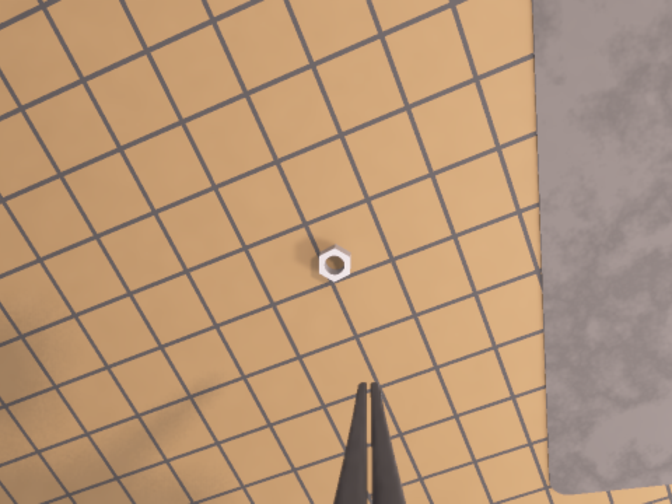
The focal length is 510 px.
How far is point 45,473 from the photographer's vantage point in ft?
0.857

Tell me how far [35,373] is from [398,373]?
0.552ft

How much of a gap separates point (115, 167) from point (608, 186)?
0.201 m

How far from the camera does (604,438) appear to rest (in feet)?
0.773

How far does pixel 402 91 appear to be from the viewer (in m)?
0.195

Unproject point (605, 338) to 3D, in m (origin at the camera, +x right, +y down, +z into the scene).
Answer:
(0.121, 0.039, 0.220)

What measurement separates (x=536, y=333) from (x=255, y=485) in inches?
6.17

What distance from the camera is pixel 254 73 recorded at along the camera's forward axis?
196 millimetres

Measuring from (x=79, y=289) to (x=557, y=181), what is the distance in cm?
20.9

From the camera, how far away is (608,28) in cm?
18.2

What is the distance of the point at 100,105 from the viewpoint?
20.4 centimetres

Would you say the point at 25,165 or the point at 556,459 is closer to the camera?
the point at 25,165

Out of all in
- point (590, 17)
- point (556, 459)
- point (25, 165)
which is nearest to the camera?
point (590, 17)

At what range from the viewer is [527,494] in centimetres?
24.9

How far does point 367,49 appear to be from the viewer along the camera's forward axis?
191 mm

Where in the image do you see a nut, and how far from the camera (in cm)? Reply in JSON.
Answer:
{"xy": [335, 272], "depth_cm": 21.5}

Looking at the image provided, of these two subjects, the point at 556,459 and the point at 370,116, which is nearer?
the point at 370,116

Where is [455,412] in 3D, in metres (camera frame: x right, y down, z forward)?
(0.057, 0.076, 0.237)
